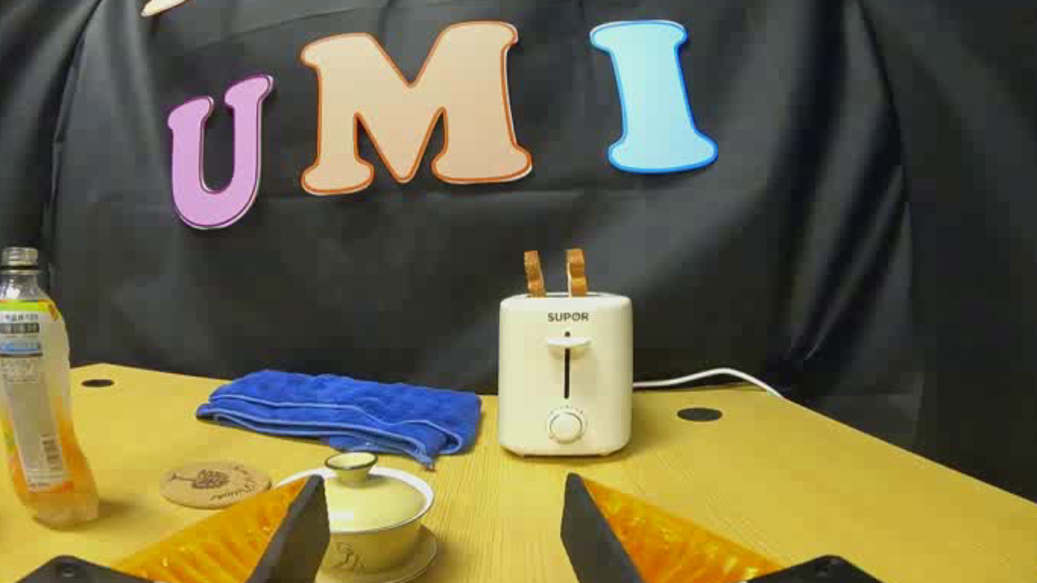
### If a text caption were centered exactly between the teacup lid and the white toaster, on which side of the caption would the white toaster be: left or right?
right

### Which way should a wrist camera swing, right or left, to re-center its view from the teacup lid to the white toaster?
right

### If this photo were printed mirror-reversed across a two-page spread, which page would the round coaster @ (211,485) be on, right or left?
right

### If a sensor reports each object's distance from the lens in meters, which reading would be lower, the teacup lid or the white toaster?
the teacup lid

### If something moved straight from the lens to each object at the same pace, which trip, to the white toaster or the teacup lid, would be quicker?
the teacup lid

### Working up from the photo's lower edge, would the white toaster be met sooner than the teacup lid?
no

